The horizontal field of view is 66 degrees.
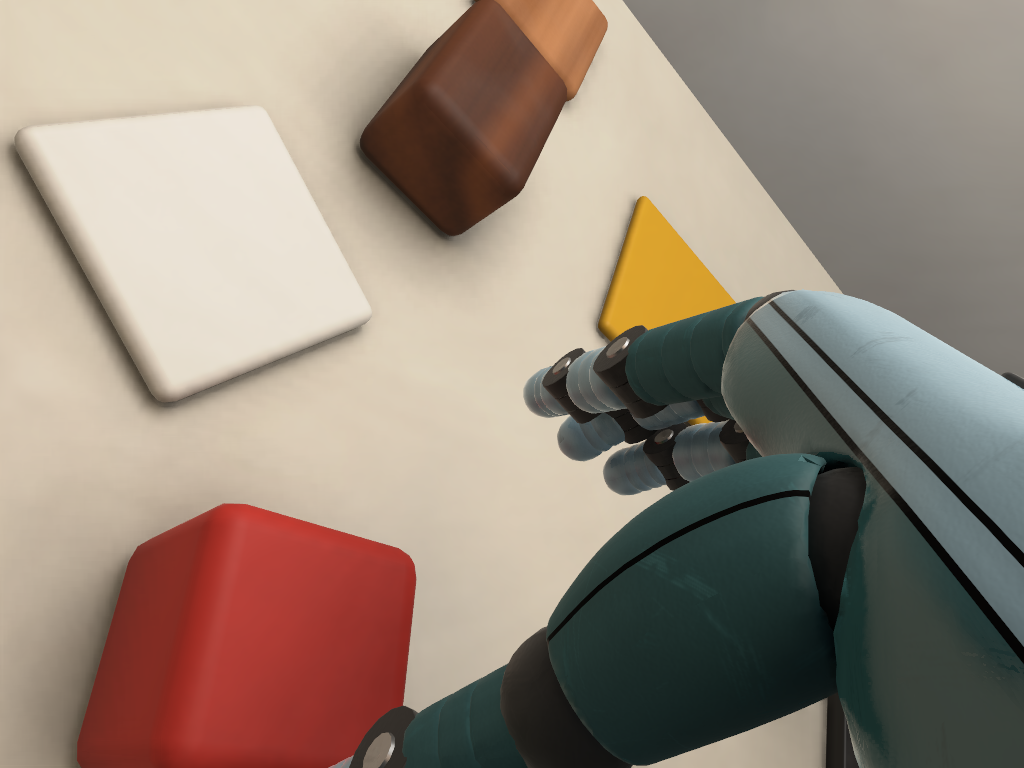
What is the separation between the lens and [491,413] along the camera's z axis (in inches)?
13.15

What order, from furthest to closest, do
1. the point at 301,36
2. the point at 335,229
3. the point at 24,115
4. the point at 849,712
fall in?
1. the point at 301,36
2. the point at 335,229
3. the point at 24,115
4. the point at 849,712

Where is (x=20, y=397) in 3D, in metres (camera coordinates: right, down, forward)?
(-0.131, 0.004, 0.210)

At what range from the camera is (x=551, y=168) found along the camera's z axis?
42.8 cm

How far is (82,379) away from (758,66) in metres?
0.780

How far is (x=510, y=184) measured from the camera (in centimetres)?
31.6

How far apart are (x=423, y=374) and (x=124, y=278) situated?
0.118 m

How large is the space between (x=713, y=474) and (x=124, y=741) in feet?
0.485

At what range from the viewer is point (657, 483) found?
0.186 meters

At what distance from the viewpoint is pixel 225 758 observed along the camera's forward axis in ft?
0.527

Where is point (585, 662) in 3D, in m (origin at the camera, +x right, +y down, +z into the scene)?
(0.008, 0.030, 0.085)

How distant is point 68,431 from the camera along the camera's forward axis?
21.6 cm

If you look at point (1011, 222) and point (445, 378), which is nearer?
point (445, 378)

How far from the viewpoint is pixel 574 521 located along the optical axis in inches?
13.73

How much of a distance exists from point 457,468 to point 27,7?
0.689ft

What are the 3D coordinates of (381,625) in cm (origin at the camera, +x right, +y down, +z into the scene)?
(-3.2, 6.0, 19.5)

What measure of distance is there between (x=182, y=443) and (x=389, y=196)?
14.5cm

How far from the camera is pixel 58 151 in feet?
0.750

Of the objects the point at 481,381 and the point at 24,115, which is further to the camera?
the point at 481,381

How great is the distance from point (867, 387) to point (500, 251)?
29.9 cm

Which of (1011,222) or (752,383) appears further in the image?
(1011,222)

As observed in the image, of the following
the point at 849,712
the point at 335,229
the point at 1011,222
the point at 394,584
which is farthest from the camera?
the point at 1011,222

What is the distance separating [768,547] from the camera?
7.5cm
